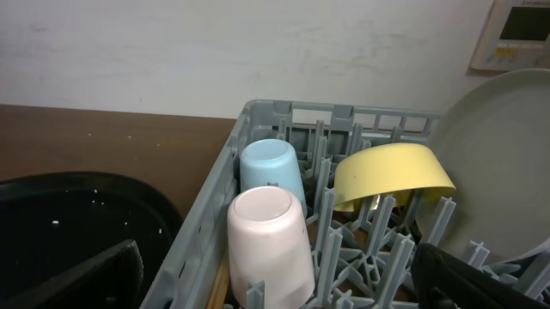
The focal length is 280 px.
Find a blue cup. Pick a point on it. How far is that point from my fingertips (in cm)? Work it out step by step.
Where the fingertips would meet: at (271, 255), depth ~ 9.5 cm
Blue cup: at (270, 168), depth ~ 27.3 cm
Forward = object depth - fingertip depth = 27.3 - 9.5 = 17.8 cm
Right of the fingertips ~ -0.2 cm
Down from the fingertips ~ -2.0 cm
Straight-line distance = sqrt(forward**2 + right**2 + down**2) = sqrt(17.8**2 + (-0.2)**2 + (-2.0)**2) = 17.9 cm
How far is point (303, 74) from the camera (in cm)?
57.5
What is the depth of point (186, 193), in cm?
39.2
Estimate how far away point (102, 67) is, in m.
0.60
